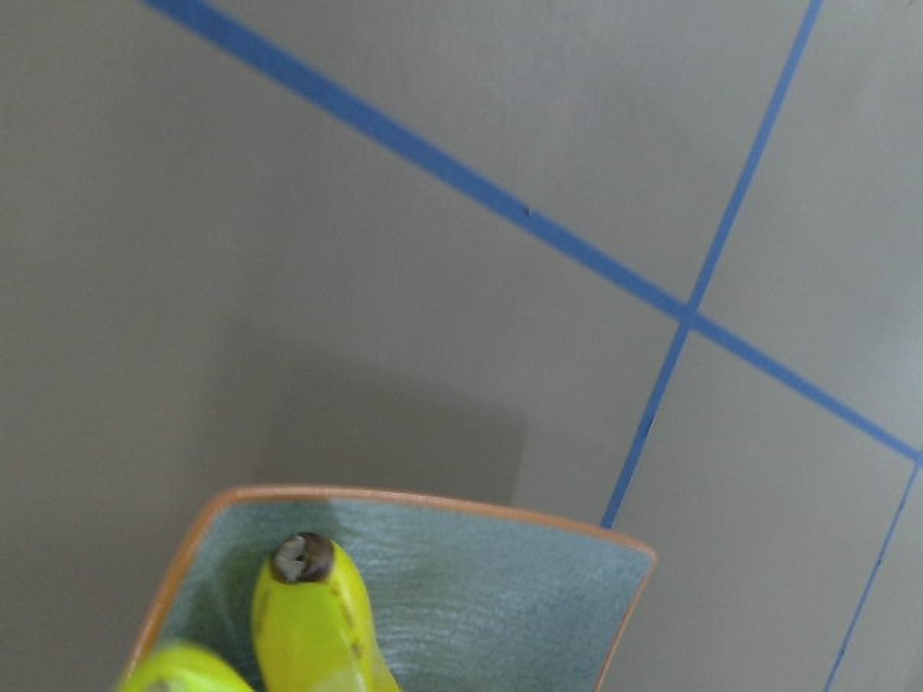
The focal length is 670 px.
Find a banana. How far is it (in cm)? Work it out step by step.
Position in the image: (315, 645)
Edge pixels: (254, 643), (369, 605)
Size in pixels = √((369 - 254)² + (643 - 605)²) = 121 px
Actual size ≈ 3.6 cm
Depth = focal length · actual size / size in pixels = 670 · 3.6 / 121 = 19.9 cm
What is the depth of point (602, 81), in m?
0.305
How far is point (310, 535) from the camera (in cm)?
21.4
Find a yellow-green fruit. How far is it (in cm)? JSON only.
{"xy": [183, 666], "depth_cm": 18.9}
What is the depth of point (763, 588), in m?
0.507
